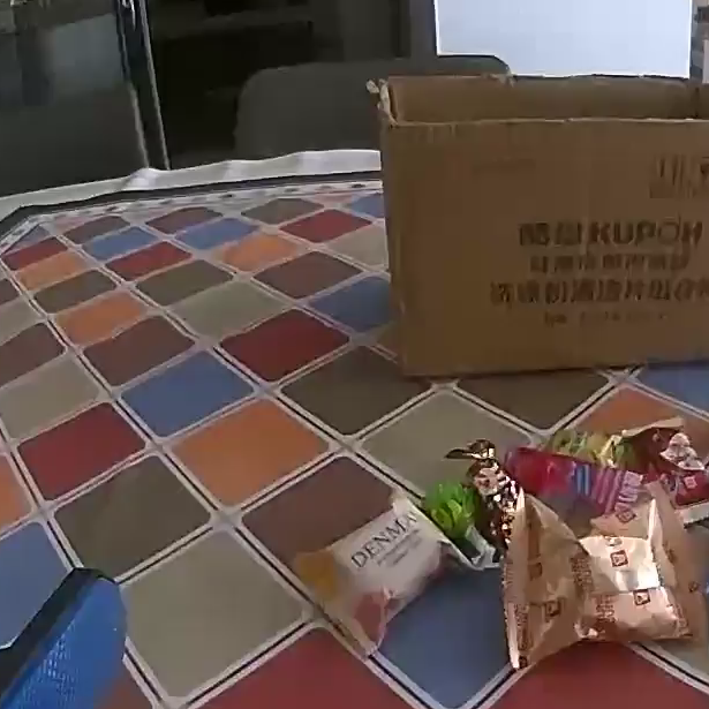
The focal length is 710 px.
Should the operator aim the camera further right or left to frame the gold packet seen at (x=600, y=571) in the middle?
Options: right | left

right

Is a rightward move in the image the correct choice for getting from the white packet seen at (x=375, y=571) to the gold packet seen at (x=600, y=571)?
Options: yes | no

yes

